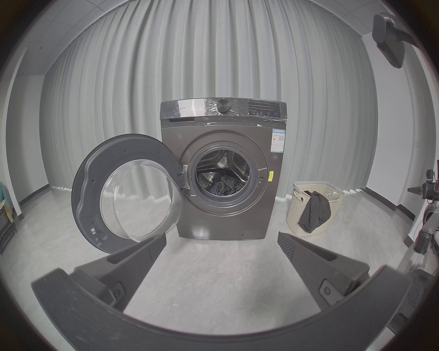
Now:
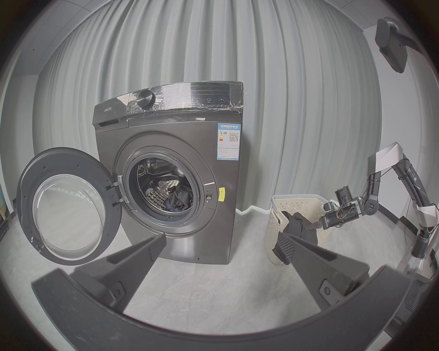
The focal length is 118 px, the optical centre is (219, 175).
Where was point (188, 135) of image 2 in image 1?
[253, 135]
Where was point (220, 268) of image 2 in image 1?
[258, 242]
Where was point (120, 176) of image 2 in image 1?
[186, 165]
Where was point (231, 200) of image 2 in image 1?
[276, 180]
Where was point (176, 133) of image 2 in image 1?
[245, 133]
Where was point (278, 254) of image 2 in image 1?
[303, 227]
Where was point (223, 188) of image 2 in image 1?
[272, 172]
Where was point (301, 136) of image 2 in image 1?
[310, 136]
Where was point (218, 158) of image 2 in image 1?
[271, 151]
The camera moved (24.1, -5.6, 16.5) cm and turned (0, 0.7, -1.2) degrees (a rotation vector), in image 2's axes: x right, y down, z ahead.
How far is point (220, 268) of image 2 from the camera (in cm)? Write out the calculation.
Match in image 1: (258, 242)
Lens distortion: too large to triangulate
Depth by eye ≈ 55.6 cm
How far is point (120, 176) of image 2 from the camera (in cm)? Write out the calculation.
Match in image 1: (186, 165)
Lens distortion: too large to triangulate
Depth by eye ≈ 40.4 cm
